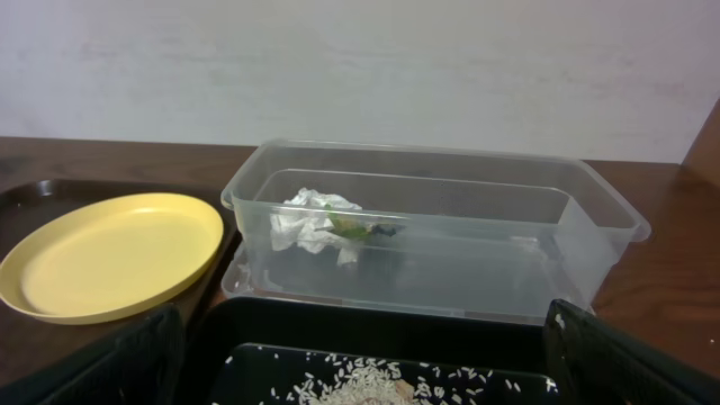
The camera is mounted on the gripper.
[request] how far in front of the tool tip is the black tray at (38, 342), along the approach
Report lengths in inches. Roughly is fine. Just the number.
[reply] 5
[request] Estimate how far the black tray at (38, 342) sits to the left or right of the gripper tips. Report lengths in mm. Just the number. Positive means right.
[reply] -240
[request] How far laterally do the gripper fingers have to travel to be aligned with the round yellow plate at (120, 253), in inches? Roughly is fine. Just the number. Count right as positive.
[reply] -9
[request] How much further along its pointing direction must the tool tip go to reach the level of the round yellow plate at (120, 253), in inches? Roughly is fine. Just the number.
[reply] 9
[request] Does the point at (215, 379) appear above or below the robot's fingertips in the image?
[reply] below
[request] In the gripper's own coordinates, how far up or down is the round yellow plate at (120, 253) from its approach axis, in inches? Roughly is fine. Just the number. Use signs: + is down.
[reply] 5
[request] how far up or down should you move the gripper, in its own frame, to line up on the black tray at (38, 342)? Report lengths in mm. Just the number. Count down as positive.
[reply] 139
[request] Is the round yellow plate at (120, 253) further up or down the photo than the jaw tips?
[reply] up
